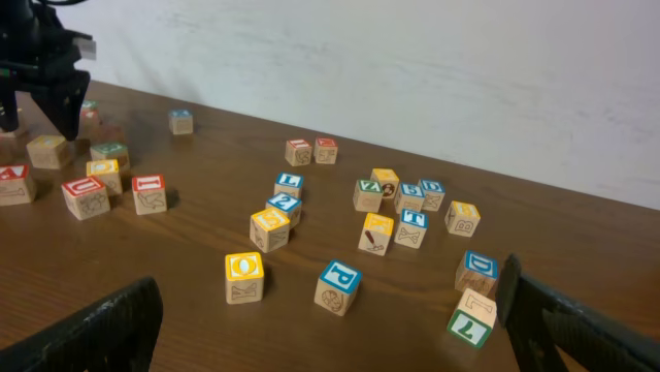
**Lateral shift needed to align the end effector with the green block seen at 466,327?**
0.118 meters right

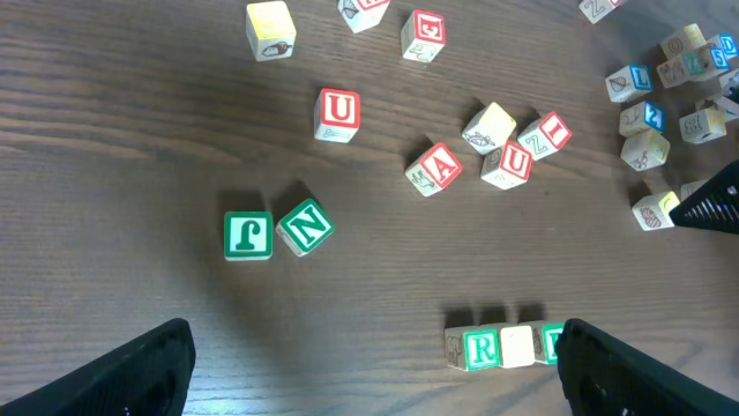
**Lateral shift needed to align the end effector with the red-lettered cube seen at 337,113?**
0.026 meters left

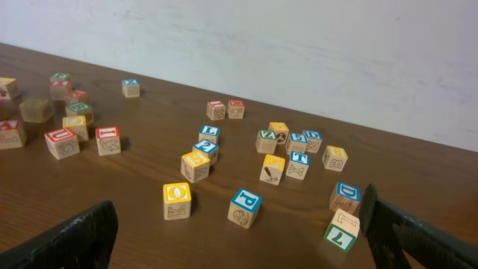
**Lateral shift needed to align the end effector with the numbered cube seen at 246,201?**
0.011 meters right

